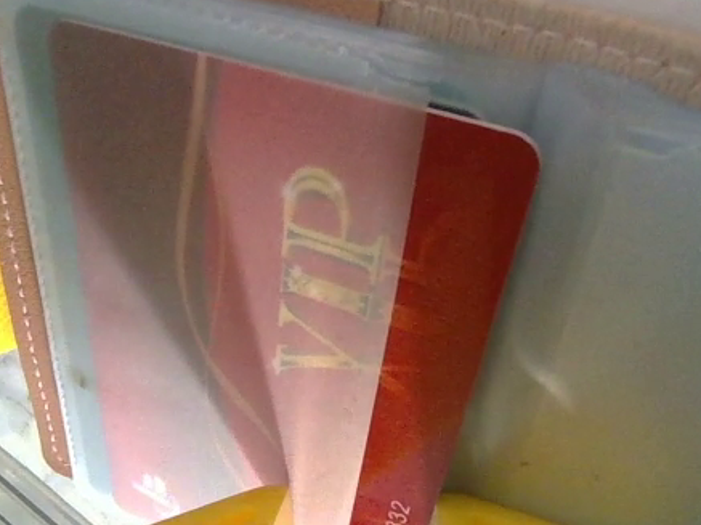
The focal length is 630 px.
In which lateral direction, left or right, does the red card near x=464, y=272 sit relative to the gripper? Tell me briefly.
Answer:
Hmm, right.
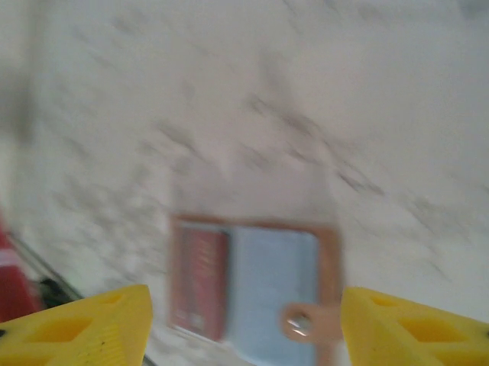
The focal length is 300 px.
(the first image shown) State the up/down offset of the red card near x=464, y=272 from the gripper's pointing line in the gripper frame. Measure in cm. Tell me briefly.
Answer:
Around 4.5 centimetres up, I think.
